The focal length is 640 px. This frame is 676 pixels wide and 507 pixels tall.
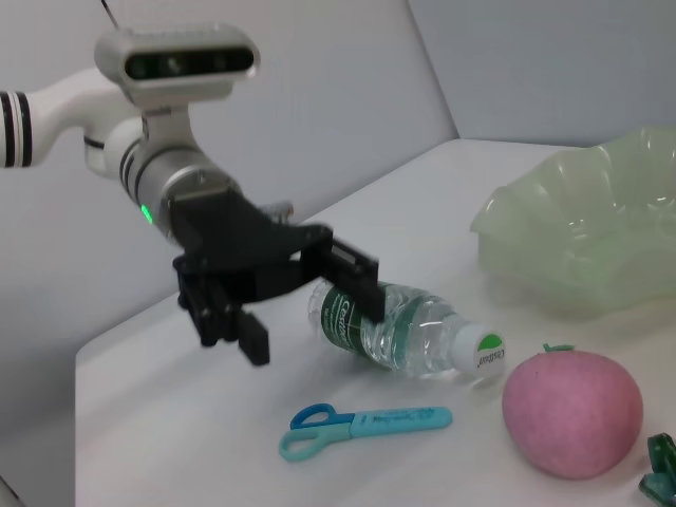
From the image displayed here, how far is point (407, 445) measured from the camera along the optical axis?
1.310 ft

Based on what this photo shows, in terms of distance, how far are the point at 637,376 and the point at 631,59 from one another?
35.4cm

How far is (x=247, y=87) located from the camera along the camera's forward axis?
83.3 cm

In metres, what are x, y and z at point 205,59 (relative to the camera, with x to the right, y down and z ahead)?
(-0.075, -0.104, 0.344)

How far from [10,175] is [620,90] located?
26.75 inches

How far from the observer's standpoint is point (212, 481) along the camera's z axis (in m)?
0.449

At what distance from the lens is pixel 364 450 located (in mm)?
411

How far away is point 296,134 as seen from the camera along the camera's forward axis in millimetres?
874

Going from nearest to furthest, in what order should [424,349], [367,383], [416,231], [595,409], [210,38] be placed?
[595,409]
[210,38]
[424,349]
[367,383]
[416,231]

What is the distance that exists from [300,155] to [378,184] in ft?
0.386

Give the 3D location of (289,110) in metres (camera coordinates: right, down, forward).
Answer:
(-0.074, -0.195, 0.861)

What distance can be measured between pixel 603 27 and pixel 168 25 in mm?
496

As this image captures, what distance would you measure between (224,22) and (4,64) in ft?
0.843

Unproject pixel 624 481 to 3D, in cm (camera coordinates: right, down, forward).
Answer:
(13.5, 11.0, 31.3)

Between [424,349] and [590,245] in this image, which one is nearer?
[424,349]

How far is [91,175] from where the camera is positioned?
2.610 ft

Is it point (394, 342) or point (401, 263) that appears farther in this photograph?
point (401, 263)

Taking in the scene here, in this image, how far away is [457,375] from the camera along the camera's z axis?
0.440m

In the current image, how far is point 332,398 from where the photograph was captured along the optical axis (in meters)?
0.479

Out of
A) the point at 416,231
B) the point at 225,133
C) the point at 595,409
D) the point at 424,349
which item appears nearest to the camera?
the point at 595,409

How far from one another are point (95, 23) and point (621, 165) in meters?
0.601

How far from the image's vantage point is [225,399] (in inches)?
21.36

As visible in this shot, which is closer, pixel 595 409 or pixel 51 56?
pixel 595 409
